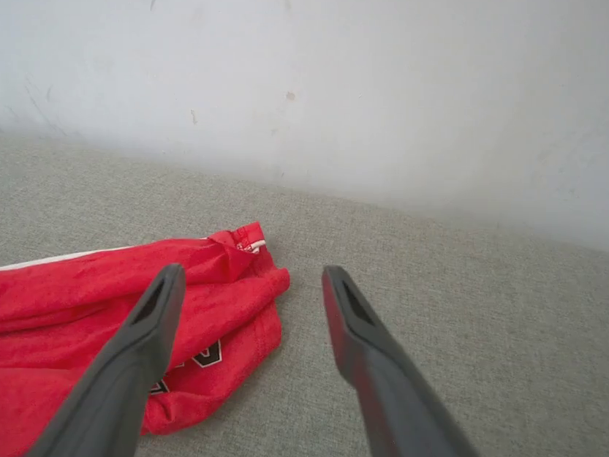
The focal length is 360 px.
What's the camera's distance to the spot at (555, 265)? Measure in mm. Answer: about 333 millimeters
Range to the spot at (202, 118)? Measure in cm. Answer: about 43.7 centimeters
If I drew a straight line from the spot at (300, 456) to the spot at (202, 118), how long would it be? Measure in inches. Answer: about 14.9 inches
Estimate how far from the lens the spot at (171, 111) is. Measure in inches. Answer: about 17.3 inches
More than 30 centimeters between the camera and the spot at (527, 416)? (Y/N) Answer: N
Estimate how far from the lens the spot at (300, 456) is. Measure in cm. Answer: about 18.9 centimeters
